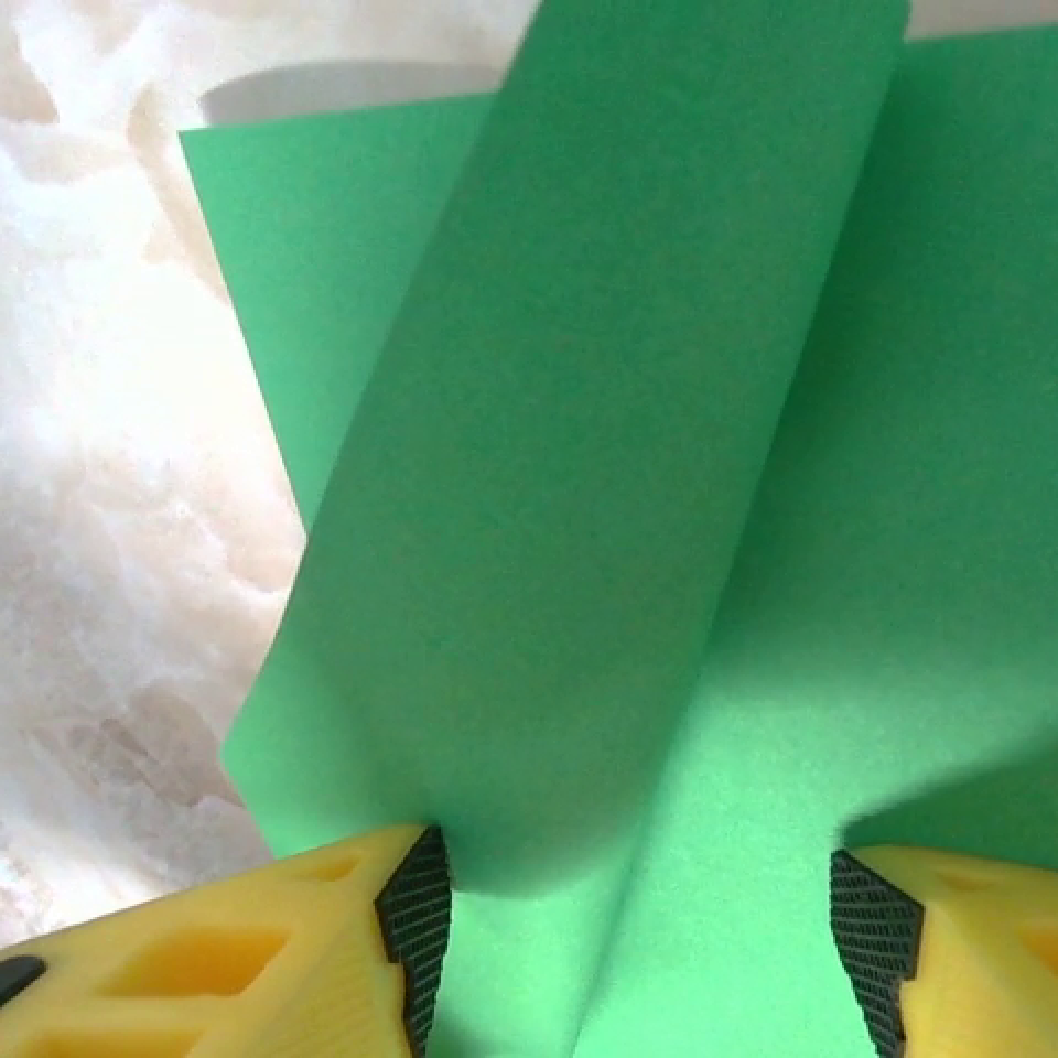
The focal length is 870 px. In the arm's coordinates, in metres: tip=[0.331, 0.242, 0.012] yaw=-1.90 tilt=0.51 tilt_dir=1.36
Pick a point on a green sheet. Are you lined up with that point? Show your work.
Green sheet: at (649, 693)
Spot straight below the gripper: (680, 834)
Gap right in the picture ≈ -0.002 m
Gap up in the picture ≈ 0.021 m
Picture right, in the arm's axes = (cos(yaw), sin(yaw)) = (cos(-1.90), sin(-1.90)) = (-0.323, -0.946)
Picture up, in the arm's axes = (-sin(yaw), cos(yaw)) = (0.946, -0.323)
Move = gap right × picture right + gap up × picture up = -0.002 × (-0.323, -0.946) + 0.021 × (0.946, -0.323) = (0.021, -0.005) m
Goal = tip + move = (0.331, 0.242) + (0.021, -0.005) = (0.352, 0.237) m
Distance to move = √(0.021² + (-0.005)²) = 0.022 m
Lined up (within 0.02 m)? 0.022 ≥ 0.02, so no
